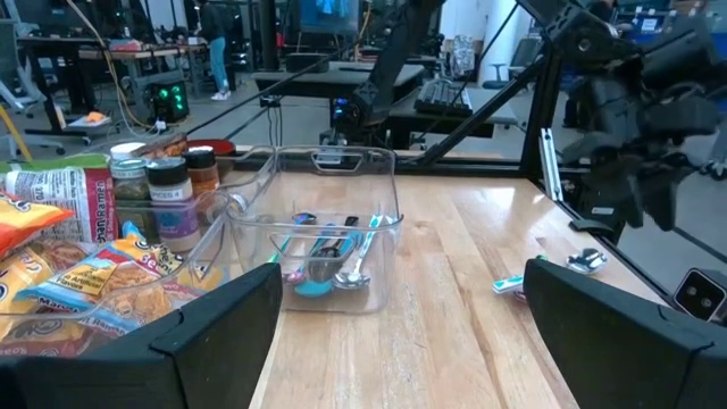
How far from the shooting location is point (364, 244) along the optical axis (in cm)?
34.6

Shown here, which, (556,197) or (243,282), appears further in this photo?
(556,197)

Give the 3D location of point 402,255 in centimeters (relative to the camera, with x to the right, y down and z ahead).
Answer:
(4.7, 6.1, 48.3)

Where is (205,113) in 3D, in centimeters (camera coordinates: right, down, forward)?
(-201.1, -118.6, 455.8)

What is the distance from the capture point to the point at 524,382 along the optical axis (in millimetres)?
307

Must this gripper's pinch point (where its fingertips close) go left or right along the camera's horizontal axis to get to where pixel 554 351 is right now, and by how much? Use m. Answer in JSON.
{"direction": "right", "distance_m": 0.037}

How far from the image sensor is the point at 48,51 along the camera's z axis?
339.1cm

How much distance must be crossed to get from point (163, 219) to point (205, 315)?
424mm

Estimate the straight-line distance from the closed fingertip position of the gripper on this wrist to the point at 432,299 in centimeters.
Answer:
31.0

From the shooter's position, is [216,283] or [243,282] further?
[216,283]

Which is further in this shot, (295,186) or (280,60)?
(280,60)

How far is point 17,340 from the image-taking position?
0.860ft

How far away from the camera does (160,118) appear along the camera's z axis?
4296mm

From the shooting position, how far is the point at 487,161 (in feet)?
2.629

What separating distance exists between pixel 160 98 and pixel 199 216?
14.967ft

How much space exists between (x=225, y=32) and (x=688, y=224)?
17.370 feet

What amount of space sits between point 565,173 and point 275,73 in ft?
2.818

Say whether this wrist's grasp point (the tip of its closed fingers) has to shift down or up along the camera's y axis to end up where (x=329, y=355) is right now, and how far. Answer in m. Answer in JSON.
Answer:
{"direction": "down", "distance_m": 0.113}

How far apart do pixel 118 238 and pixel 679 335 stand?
0.449 m

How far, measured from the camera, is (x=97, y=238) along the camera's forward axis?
36.4cm

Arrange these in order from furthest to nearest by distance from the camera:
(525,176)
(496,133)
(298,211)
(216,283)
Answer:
1. (496,133)
2. (525,176)
3. (298,211)
4. (216,283)

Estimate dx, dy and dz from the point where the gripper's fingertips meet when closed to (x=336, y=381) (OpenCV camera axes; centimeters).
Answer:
(-3.5, 12.5, 19.5)

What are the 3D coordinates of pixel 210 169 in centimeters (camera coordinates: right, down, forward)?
(-21.5, -5.3, 50.6)

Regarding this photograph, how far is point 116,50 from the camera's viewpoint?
12.109 ft

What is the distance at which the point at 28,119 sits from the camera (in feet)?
11.732

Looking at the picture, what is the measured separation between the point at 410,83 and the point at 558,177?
0.695 meters

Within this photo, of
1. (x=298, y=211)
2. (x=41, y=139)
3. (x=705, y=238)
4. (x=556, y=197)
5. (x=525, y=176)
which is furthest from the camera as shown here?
(x=41, y=139)
